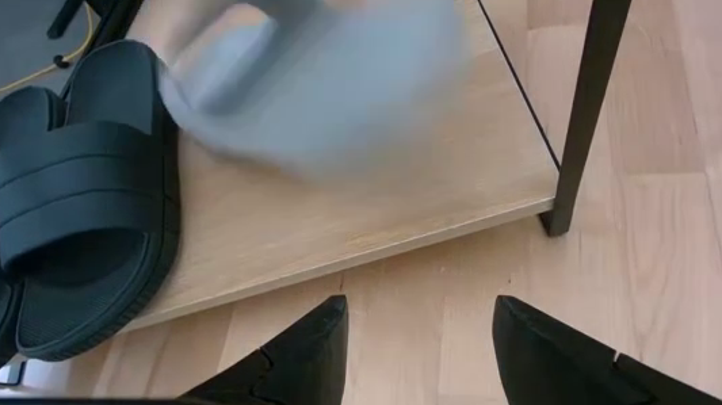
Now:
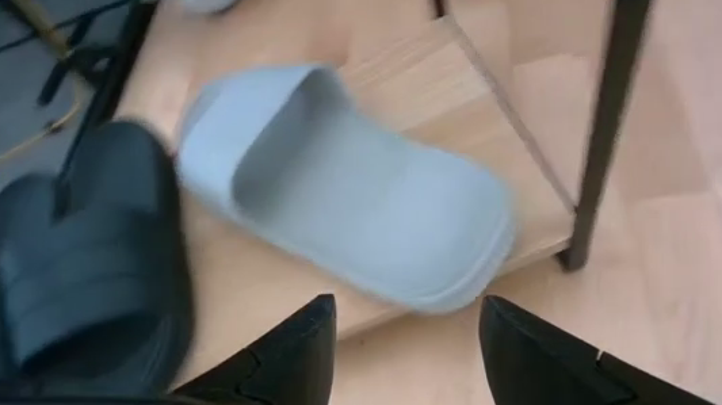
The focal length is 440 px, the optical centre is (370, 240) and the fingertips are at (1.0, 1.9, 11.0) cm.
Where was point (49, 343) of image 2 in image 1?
[33, 249]
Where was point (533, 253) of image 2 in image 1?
[515, 211]
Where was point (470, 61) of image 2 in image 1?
[484, 16]
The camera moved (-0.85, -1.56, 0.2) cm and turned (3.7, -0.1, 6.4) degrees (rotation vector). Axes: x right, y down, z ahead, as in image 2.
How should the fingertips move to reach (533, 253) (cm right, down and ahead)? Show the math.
In image 1: (515, 211)
Lens distortion: small
With the camera's turn undone = (515, 211) rotated by (-3.7, 0.1, -6.4) degrees = (513, 223)
Shift in y = 223 - 253 = -30 px
Pixels from centre = 223 - 240 = -17 px
Depth = (focal length * move down - pixels from centre * move ahead) / shift = (440 * (-1.56) - (-17) * 0.2) / (-30) = (-686.4 - (-3.4)) / (-30) = -683 / (-30) = 22.8 cm
Right of the camera = (x - centre x) * depth / focal length = (533 - 370) * 22.8 / 440 = 8.4 cm
Down from the camera = (y - centre y) * depth / focal length = (253 - 240) * 22.8 / 440 = 0.7 cm
Offset = (right, down, depth) - fingertips = (8.4, 0.7, 22.8) - (1.0, 1.9, 11.0) = (7.4, -1.2, 11.8) cm
If I closed now, would that point be between the fingertips? no
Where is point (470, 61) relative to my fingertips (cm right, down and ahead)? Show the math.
In image 1: (484, 16)
Lens distortion: small
With the camera's turn undone = (484, 16) rotated by (-3.7, 0.1, -6.4) degrees = (458, 40)
Shift in y = 40 - 61 = -21 px
Pixels from centre = 40 - 240 = -200 px
Depth = (focal length * move down - pixels from centre * move ahead) / shift = (440 * (-1.56) - (-200) * 0.2) / (-21) = (-686.4 - (-40)) / (-21) = -646.4 / (-21) = 30.8 cm
Right of the camera = (x - centre x) * depth / focal length = (470 - 370) * 30.8 / 440 = 7.0 cm
Down from the camera = (y - centre y) * depth / focal length = (61 - 240) * 30.8 / 440 = -12.5 cm
Offset = (right, down, depth) - fingertips = (7.0, -12.5, 30.8) - (1.0, 1.9, 11.0) = (6.0, -14.4, 19.8) cm
If I closed now, would that point be between the fingertips? no
